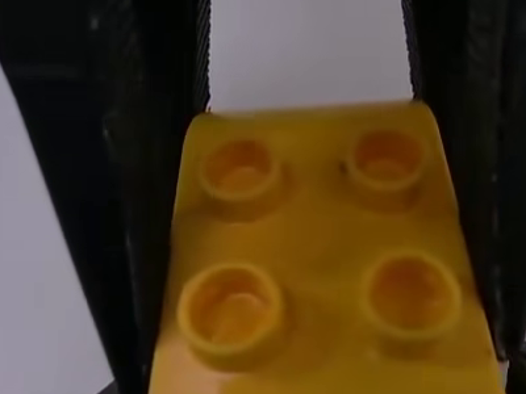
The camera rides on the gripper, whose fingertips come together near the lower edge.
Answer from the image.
1. Find how much the yellow block located at (x=326, y=365) is above or below the end effector axis, per the wrist camera. Answer in a sentence.
It's 34 mm up.
2. Depth estimate for the yellow block located at (x=326, y=365), please. Tell me briefly.
About 51 mm from the camera.
3. How far across, left or right, is the yellow block located at (x=326, y=365) from the jaws? Tell me briefly.
Roughly 2 mm left.
